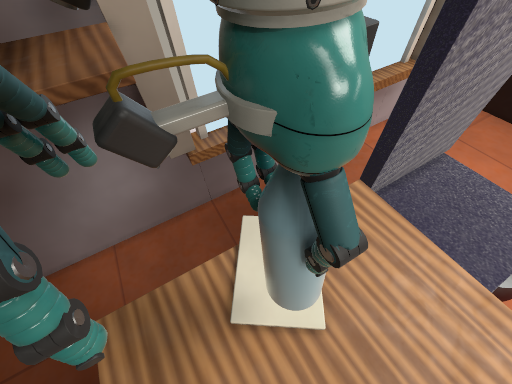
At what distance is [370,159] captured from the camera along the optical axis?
68.3 centimetres

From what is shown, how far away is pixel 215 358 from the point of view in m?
0.341

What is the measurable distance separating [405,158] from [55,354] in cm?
83.5

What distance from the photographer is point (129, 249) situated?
1.260 m

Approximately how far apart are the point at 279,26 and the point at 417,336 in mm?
457

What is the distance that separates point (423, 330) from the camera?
0.351 m

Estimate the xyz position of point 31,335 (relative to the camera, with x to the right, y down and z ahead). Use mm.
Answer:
(-85, 54, 86)

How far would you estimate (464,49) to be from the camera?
437 millimetres

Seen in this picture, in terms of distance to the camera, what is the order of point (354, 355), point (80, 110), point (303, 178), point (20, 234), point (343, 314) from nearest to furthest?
point (303, 178), point (354, 355), point (343, 314), point (80, 110), point (20, 234)

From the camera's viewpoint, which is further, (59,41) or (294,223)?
(59,41)

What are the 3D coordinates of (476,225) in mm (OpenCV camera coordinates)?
(674, 102, 693)

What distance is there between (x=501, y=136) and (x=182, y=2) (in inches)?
89.87

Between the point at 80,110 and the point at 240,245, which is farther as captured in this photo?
the point at 80,110

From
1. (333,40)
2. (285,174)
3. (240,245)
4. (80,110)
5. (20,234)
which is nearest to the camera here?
(333,40)

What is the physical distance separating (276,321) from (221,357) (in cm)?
9.7

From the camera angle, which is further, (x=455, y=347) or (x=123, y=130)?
(x=455, y=347)

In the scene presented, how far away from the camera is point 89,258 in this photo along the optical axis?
48.73 inches

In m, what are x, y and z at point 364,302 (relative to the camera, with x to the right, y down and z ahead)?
(0.181, 0.185, 0.379)

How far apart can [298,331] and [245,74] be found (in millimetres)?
387

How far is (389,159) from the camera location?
638 millimetres

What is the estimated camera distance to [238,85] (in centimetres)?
8.8

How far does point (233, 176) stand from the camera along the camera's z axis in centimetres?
139.2

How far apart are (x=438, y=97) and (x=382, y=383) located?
0.582 m
